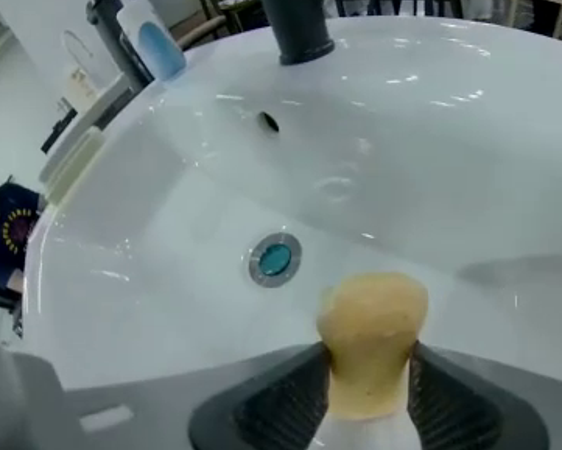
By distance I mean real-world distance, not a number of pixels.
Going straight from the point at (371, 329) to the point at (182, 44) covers 137.6cm.
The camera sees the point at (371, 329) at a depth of 8.7cm.
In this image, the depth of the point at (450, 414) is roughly 5.1cm.
